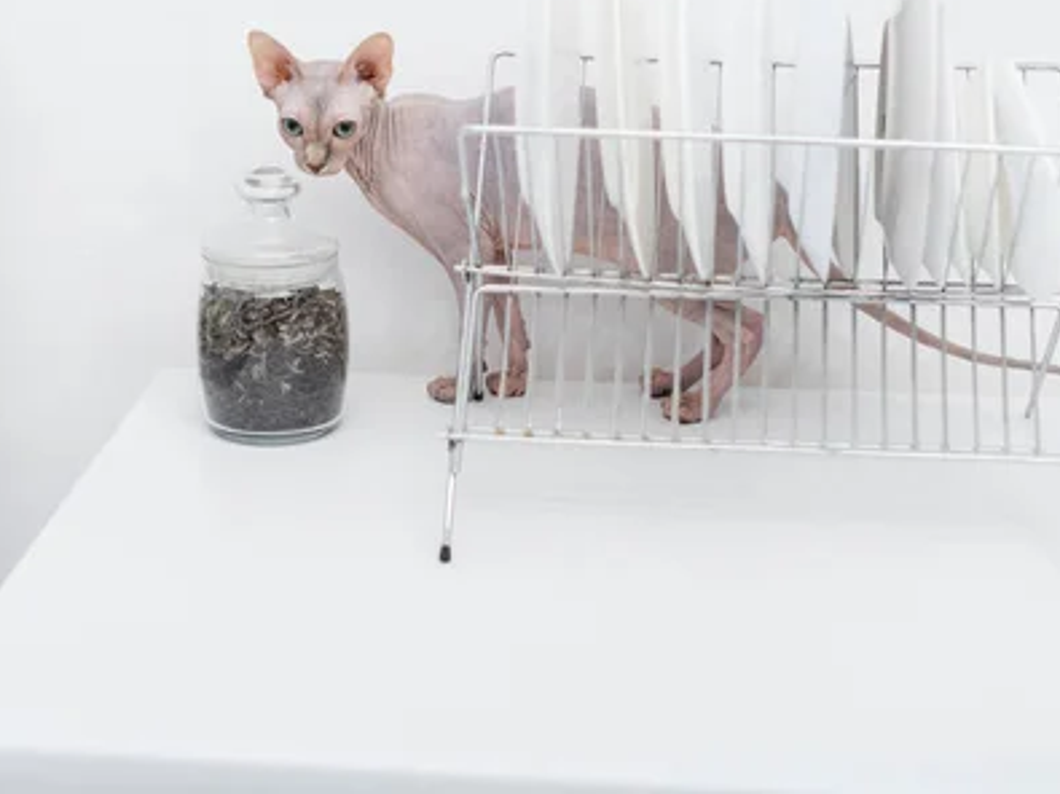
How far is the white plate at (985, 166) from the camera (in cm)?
126.9
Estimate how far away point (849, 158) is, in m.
1.29
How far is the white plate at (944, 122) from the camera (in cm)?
123.0
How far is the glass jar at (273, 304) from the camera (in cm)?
140.0
